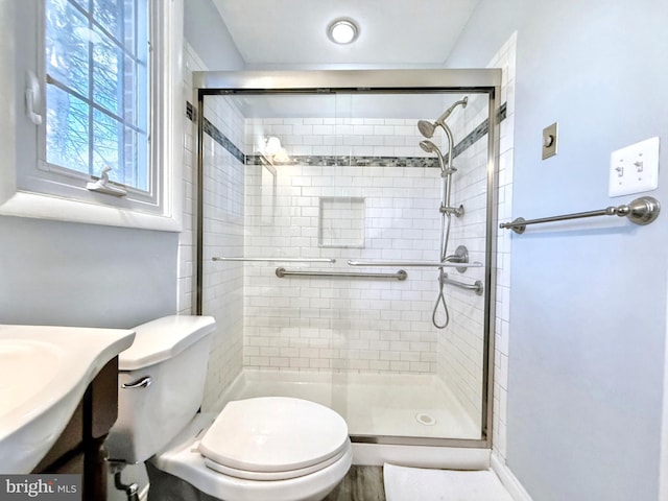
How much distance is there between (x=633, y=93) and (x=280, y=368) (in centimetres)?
220

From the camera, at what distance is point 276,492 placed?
83cm

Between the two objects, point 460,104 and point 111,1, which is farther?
point 460,104

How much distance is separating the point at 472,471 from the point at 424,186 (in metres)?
1.72

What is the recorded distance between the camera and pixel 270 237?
199 centimetres

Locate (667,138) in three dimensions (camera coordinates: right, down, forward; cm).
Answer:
(78, -26, 67)

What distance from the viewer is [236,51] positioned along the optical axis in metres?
2.03

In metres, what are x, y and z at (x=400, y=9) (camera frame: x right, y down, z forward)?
(0.39, -1.41, 1.66)

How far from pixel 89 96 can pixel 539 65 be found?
1.63 m

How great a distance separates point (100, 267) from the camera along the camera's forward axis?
0.93m

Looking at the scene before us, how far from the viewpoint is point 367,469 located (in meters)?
1.42

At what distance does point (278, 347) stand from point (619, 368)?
71.9 inches

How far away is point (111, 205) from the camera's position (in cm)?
97

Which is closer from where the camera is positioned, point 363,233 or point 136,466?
point 136,466

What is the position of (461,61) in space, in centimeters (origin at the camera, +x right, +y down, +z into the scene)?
(82, -122, 183)

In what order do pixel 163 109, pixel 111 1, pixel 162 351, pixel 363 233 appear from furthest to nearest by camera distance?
1. pixel 363 233
2. pixel 163 109
3. pixel 111 1
4. pixel 162 351

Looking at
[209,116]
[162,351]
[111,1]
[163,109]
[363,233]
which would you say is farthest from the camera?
[363,233]

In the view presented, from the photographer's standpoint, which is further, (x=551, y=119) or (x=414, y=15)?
(x=414, y=15)

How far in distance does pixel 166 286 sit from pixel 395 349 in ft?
5.25

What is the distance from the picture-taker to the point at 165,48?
4.19 ft

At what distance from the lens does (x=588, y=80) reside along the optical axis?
89cm

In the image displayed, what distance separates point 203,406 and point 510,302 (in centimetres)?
166

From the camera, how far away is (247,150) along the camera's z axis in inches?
78.2
